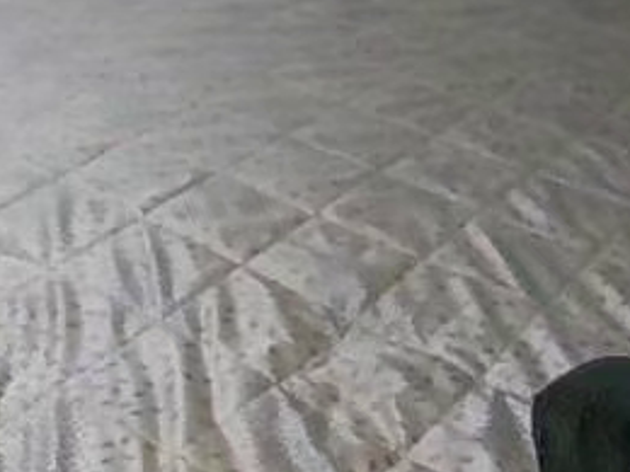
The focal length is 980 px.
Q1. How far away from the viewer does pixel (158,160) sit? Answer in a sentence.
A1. Looking through the camera, pixel (158,160) is about 843 mm away.

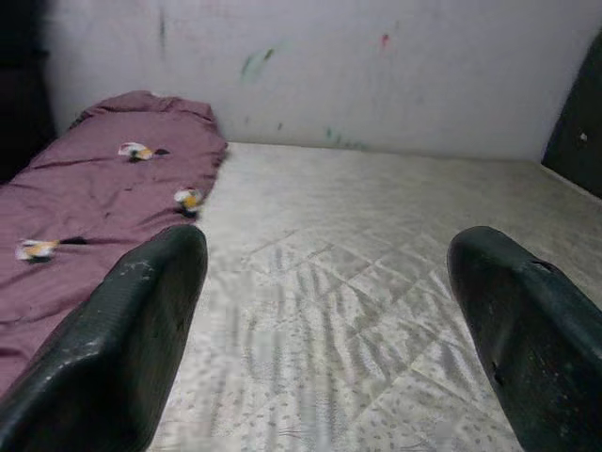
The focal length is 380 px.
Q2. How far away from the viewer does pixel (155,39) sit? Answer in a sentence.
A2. Looking through the camera, pixel (155,39) is about 1233 mm away.

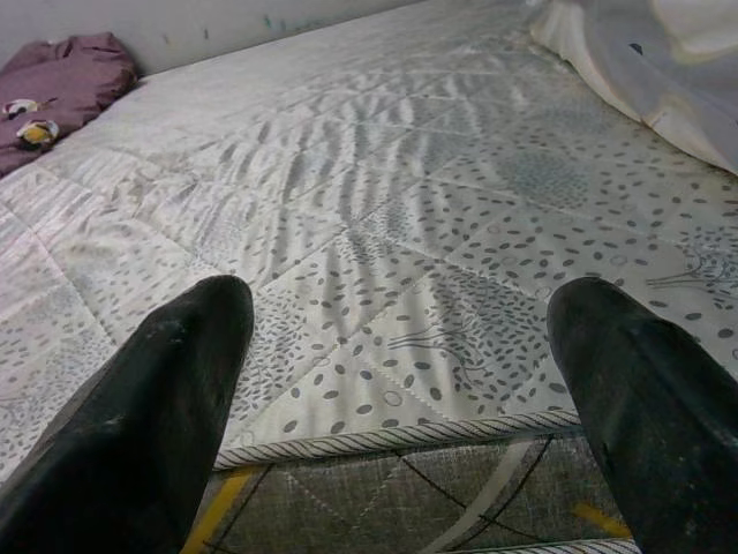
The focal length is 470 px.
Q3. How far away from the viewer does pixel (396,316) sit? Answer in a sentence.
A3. Looking through the camera, pixel (396,316) is about 304 mm away.

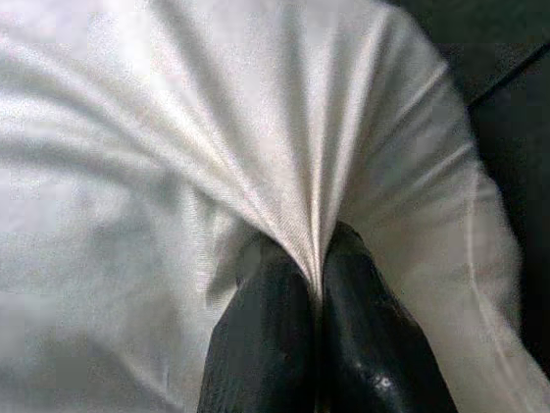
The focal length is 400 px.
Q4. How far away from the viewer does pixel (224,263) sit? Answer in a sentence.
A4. Looking through the camera, pixel (224,263) is about 100 mm away.

